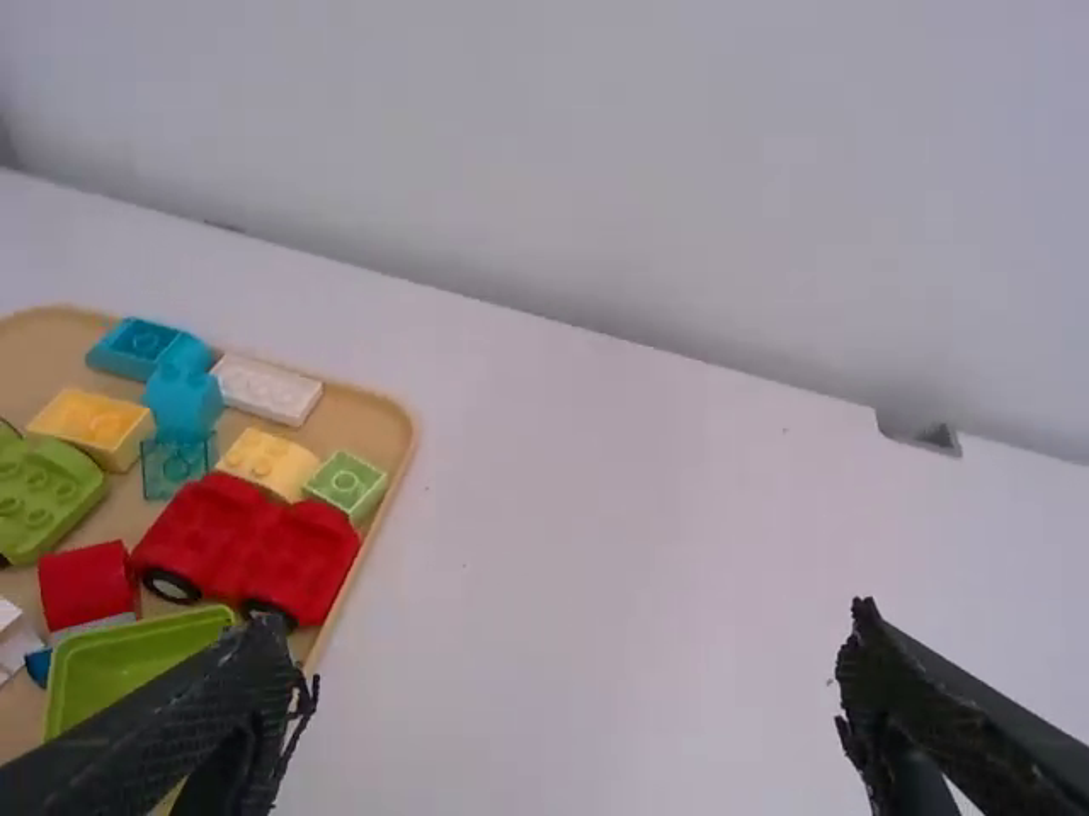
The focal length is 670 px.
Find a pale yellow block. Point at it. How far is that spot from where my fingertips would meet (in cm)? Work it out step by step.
Where the fingertips would meet: pixel (562, 655), depth ≈ 9.5 cm
Pale yellow block: pixel (267, 459), depth ≈ 35.9 cm
Ahead = object depth - fingertip depth = 35.9 - 9.5 = 26.4 cm
Right of the fingertips ≈ -15.8 cm
Down from the fingertips ≈ -1.0 cm
Distance = √(ahead² + right² + down²) = √(26.4² + (-15.8)² + (-1.0)²) = 30.8 cm
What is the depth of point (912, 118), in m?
0.397
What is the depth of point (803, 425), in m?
0.494
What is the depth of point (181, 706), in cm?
6.8
